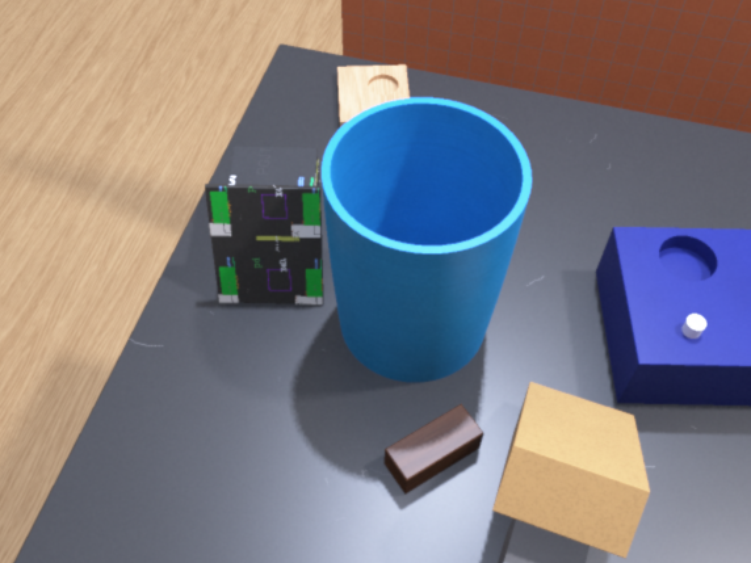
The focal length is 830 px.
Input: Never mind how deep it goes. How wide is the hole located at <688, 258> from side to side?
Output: 41mm
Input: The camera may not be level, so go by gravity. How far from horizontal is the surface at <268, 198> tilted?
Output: 72 degrees
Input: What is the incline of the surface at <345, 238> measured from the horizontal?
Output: 89 degrees
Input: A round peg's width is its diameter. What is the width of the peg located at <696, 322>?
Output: 12mm
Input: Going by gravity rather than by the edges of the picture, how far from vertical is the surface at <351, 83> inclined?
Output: 90 degrees
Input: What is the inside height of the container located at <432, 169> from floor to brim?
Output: 159mm
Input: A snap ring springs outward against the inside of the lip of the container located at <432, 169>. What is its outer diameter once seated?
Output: 114mm
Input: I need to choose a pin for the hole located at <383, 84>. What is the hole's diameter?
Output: 28mm
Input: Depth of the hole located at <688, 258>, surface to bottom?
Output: 14mm
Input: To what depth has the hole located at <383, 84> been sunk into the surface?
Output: 5mm
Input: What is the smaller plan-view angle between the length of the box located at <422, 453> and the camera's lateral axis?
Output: 33 degrees
